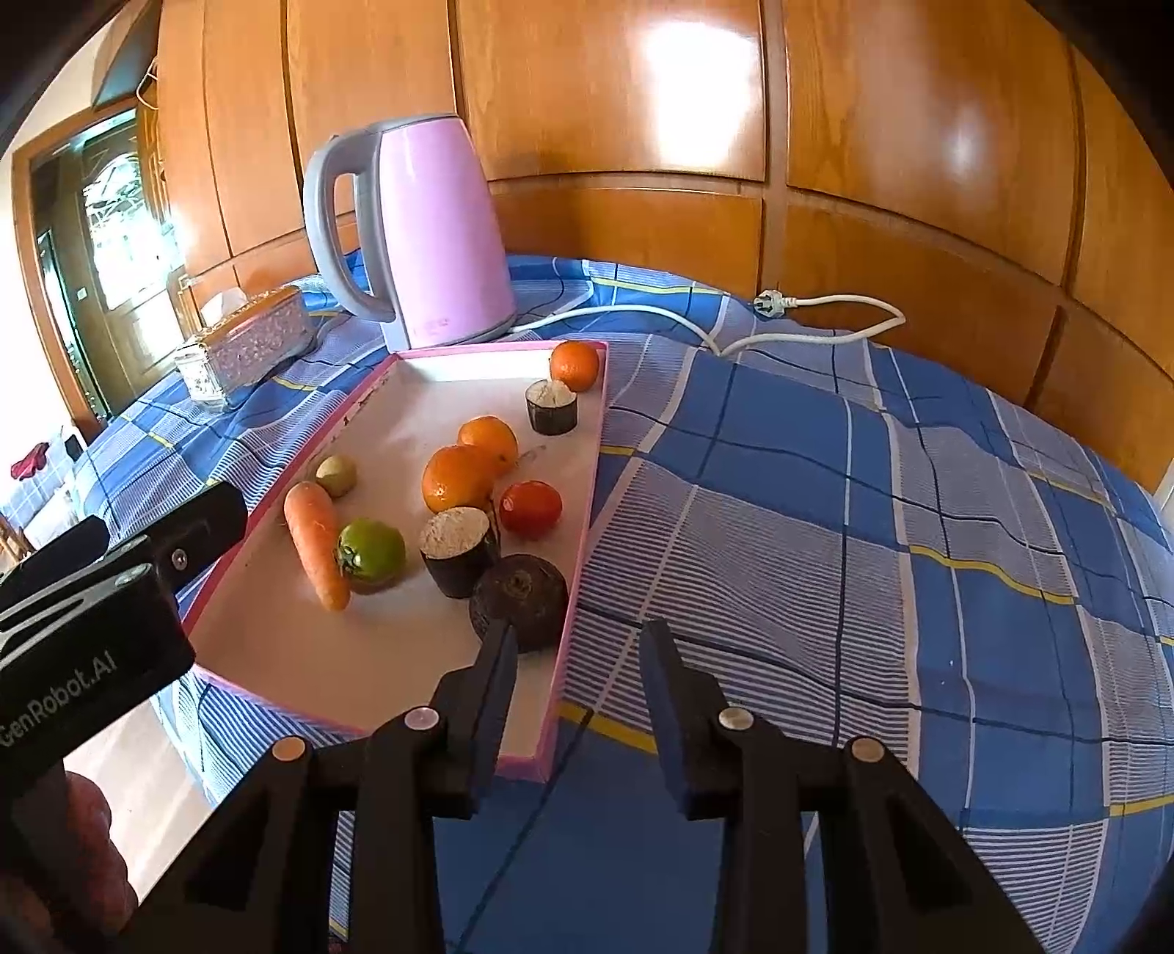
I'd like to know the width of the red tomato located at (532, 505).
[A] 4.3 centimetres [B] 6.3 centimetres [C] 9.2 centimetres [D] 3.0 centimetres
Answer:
D
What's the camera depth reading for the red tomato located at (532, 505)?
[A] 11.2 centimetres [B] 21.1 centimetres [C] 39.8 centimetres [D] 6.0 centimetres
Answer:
B
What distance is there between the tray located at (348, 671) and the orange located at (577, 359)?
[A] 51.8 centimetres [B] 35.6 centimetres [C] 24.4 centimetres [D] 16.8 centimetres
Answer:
C
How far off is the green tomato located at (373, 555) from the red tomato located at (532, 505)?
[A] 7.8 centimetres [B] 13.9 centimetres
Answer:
A
